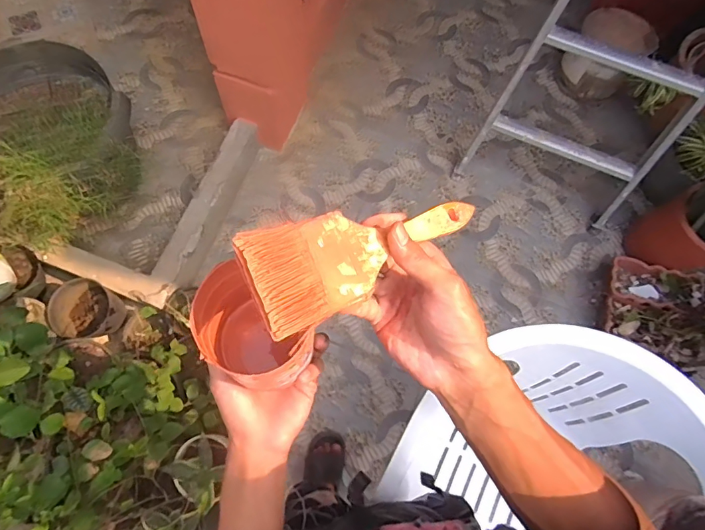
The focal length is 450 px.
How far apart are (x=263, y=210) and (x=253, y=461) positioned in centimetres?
128.2

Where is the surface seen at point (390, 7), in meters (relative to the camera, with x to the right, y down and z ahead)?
(0.159, -1.082, 1.861)

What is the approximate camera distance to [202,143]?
1.63 m

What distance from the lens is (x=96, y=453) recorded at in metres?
0.91

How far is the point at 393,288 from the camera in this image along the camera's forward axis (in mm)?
355

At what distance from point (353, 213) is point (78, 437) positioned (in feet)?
3.42

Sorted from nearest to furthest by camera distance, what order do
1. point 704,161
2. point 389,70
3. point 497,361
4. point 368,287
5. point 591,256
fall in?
point 368,287 → point 497,361 → point 704,161 → point 591,256 → point 389,70

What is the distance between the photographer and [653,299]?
4.737 feet

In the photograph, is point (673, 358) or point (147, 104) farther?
point (147, 104)

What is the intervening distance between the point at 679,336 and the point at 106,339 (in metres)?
1.75

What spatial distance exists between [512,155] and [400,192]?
1.532 feet

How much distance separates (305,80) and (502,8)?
3.116 feet

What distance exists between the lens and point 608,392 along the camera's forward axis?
86.5 centimetres

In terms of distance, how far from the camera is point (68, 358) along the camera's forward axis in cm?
98.9

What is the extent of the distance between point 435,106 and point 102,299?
1323 millimetres

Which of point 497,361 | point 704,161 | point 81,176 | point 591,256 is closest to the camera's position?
point 497,361

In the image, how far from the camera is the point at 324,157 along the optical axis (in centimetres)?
164.8

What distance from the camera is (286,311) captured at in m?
0.27

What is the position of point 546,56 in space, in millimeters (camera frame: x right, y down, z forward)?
(770, -828, 1779)

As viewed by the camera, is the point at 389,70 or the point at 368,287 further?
the point at 389,70

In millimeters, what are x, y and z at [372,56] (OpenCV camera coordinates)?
(80, -837, 1782)

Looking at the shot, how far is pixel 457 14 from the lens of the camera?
1842 mm

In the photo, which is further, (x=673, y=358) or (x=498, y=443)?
(x=673, y=358)
